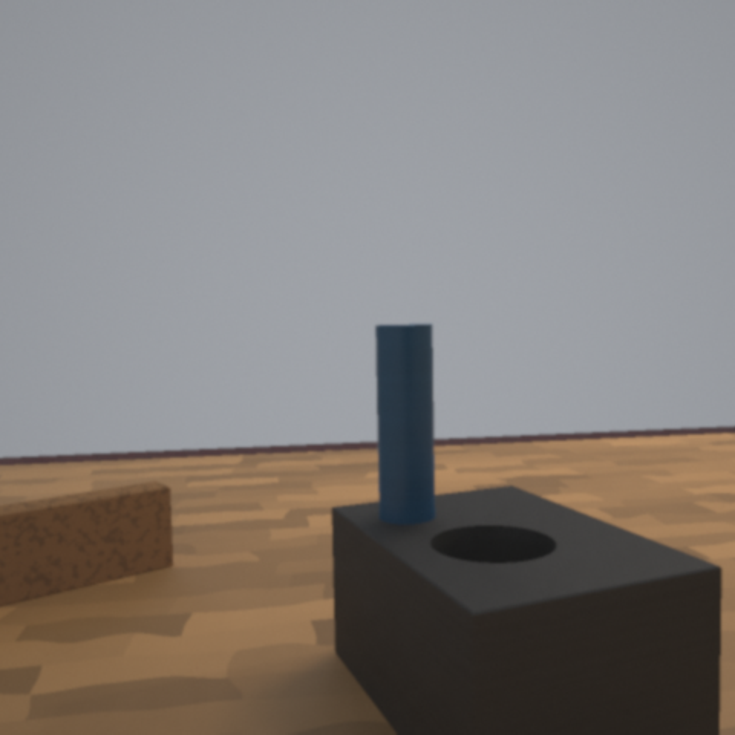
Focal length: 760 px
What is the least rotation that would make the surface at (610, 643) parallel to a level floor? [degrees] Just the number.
90
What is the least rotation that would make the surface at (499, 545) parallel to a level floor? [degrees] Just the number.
90
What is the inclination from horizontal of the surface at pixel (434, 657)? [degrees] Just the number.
90
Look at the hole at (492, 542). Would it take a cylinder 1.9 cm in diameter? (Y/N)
Y
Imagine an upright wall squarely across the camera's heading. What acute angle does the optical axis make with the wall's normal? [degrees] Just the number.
4
